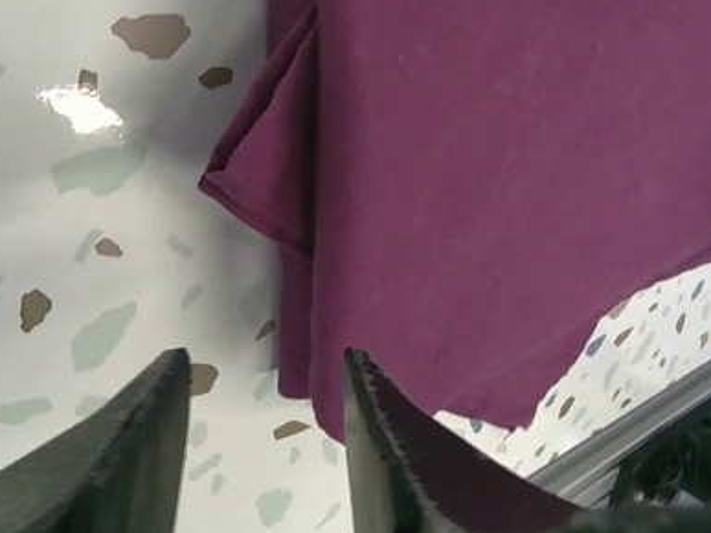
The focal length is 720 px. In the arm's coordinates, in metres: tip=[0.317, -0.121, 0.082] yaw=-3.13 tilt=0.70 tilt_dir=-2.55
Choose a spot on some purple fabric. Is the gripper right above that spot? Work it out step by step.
Purple fabric: at (559, 2)
Going straight down, the gripper lands at: (128, 227)
Offset right in the image: about 0.122 m
Offset up in the image: about 0.056 m
Image right, in the arm's axes = (cos(yaw), sin(yaw)) = (cos(-3.13), sin(-3.13)) = (-1.000, -0.012)
Image up, in the arm's axes = (-sin(yaw), cos(yaw)) = (0.012, -1.000)
Move = offset right * image right + offset up * image up = 0.122 * (-1.000, -0.012) + 0.056 * (0.012, -1.000) = (-0.121, -0.057) m
New position = tip + move = (0.317, -0.121) + (-0.121, -0.057) = (0.196, -0.178) m
Length of the move = sqrt((-0.121)^2 + (-0.057)^2) = 0.134 m
Lined up (within 0.02 m)? 0.134 >= 0.02, so no
